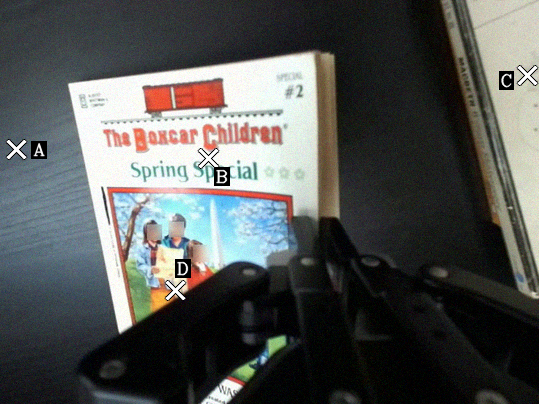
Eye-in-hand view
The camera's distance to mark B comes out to 17.6 centimeters.
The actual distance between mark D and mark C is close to 19.4 centimeters.
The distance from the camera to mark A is 22.2 centimeters.
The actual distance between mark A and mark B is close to 12.5 centimeters.
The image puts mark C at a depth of 20.0 centimeters.
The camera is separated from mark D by 20.1 centimeters.
